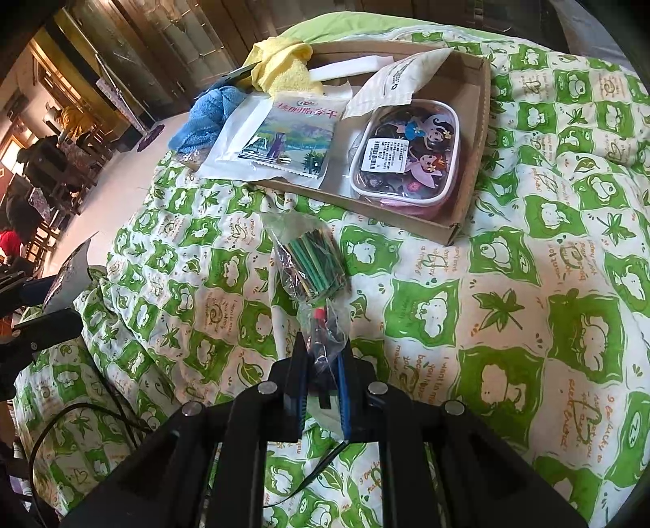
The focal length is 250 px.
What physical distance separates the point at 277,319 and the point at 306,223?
63 mm

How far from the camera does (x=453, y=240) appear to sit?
0.471 feet

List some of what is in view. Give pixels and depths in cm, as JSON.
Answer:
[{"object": "cardboard tray", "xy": [476, 141], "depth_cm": 14.5}]

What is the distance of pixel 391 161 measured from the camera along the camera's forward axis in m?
0.152

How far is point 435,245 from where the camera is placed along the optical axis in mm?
150

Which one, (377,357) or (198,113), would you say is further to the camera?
(198,113)

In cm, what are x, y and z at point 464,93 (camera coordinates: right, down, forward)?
(13.1, -16.9, 16.5)

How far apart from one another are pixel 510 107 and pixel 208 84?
1.686m

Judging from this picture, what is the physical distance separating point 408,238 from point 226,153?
166 mm

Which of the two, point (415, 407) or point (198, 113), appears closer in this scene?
point (415, 407)

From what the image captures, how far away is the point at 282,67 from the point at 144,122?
7.586 feet

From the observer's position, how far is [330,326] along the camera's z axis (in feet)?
0.368

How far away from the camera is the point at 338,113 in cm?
18.8

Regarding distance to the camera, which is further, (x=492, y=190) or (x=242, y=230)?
(x=242, y=230)

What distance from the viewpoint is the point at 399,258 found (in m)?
0.154

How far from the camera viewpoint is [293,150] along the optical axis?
17.4 cm

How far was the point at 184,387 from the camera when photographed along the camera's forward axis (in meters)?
0.167

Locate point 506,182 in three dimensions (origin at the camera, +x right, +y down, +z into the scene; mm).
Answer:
(130, -65, 138)
